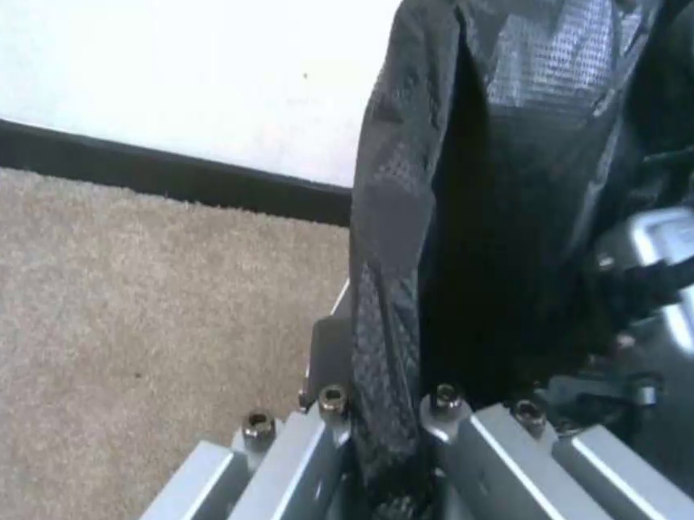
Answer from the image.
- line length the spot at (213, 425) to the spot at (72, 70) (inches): 13.3
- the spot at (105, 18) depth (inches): 15.9
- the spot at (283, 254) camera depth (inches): 21.7
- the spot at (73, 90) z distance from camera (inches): 17.8
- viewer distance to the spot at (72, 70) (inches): 17.2
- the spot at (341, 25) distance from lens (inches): 16.7
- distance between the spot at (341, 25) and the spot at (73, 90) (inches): 12.4
